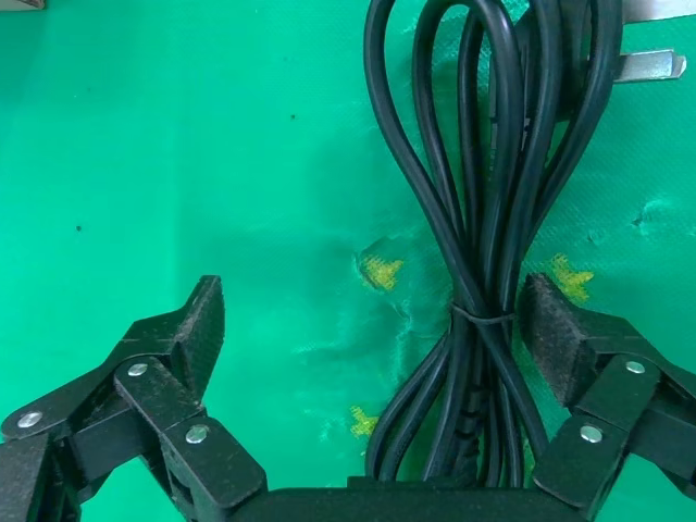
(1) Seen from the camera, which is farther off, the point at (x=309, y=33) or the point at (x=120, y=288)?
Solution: the point at (x=120, y=288)
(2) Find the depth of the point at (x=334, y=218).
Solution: 6.7in
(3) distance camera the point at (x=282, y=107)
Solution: 6.6in
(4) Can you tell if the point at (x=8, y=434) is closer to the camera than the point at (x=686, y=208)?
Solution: yes
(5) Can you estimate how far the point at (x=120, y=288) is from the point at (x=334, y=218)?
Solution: 4.1in
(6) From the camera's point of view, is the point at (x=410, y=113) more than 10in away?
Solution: no
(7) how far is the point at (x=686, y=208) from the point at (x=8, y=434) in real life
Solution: 7.2in
